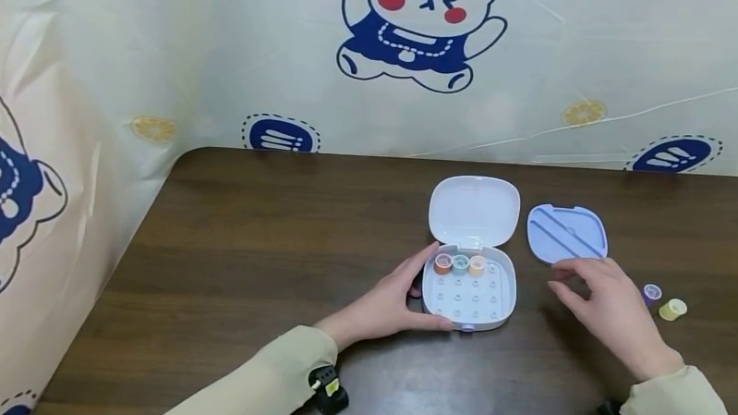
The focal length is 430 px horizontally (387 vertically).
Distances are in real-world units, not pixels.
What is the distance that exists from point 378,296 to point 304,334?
93 millimetres

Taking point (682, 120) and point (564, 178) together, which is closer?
point (682, 120)

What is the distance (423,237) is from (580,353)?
270 millimetres

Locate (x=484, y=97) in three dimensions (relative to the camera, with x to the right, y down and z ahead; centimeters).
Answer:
(15.9, -16.9, 58.0)

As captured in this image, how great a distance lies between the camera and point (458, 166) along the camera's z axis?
75.5cm

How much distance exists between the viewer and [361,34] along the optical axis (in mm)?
519

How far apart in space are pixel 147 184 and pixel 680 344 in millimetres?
819

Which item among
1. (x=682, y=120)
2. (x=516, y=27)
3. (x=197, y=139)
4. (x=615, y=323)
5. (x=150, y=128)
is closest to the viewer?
(x=615, y=323)

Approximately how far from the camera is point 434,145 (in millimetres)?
695

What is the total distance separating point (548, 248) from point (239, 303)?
1.404 ft

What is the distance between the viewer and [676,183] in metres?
0.698

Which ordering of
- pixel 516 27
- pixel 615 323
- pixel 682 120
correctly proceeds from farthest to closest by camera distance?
pixel 682 120, pixel 516 27, pixel 615 323

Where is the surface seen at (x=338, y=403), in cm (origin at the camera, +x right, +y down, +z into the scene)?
(-3.2, 24.1, 50.0)

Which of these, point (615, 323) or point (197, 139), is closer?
point (615, 323)

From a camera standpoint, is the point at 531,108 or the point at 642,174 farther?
the point at 642,174

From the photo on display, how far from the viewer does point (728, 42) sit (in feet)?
1.444

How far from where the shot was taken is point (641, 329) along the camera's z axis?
39.6 centimetres

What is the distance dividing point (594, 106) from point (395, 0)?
0.310 meters

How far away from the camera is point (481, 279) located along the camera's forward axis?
0.579m

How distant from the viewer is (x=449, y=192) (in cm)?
54.9

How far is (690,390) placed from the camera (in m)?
0.366

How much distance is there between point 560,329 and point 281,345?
1.137 feet

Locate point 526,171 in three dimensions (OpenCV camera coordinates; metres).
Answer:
(0.277, -0.071, 0.732)
